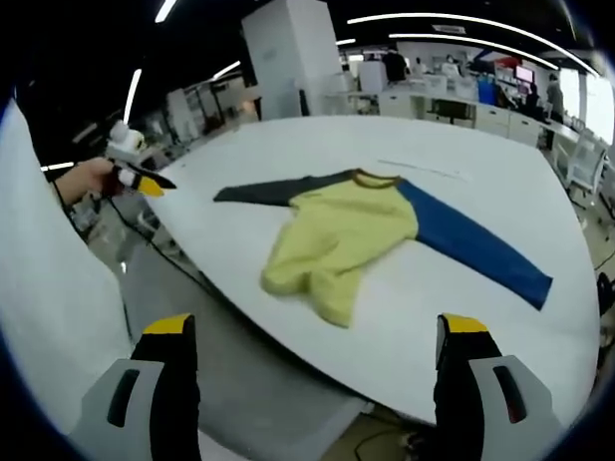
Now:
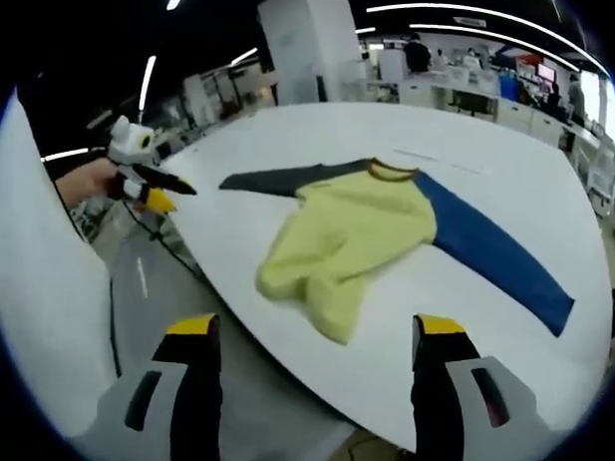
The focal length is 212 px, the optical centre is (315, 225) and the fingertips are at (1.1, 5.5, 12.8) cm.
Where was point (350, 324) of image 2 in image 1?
[349, 311]
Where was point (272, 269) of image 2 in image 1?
[276, 269]
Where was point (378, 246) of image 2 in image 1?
[367, 244]
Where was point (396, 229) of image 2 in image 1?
[382, 228]
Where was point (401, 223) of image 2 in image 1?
[385, 223]
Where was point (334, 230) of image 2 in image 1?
[327, 233]
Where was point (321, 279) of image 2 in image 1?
[322, 274]
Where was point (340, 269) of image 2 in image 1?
[335, 265]
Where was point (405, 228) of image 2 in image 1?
[389, 227]
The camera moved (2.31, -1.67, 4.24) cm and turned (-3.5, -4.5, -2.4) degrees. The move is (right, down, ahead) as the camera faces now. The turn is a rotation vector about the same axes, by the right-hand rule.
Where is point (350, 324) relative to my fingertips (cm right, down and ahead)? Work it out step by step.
Match in image 1: (349, 311)
Lens distortion: too large to triangulate
Depth: about 24.3 cm
Right of the camera: about 4.4 cm
Down from the camera: about 12.5 cm
From the fingertips = (right, down, depth) - fingertips = (4.4, 12.5, 24.3) - (1.1, 5.5, 12.8) = (3.3, 7.0, 11.5) cm
Between the fingers? no
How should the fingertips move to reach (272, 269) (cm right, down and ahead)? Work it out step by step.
Match in image 1: (276, 269)
Lens distortion: small
Without the rotation = (276, 269) rotated by (3.5, 4.5, 2.4) degrees = (292, 254)
Parallax in x = 292 - 272 = 20 px
Pixels from centre = 292 - 315 = -23 px
Depth = (focal length * move right - pixels from centre * move ahead) / parallax = (212 * 2.31 - (-23) * 4.24) / 20 = (489.72 - (-97.52)) / 20 = 587.24 / 20 = 29.4 cm
Right of the camera: about -6.1 cm
Down from the camera: about 6.4 cm
From the fingertips = (right, down, depth) - fingertips = (-6.1, 6.4, 29.4) - (1.1, 5.5, 12.8) = (-7.2, 0.9, 16.6) cm
Between the fingers? no
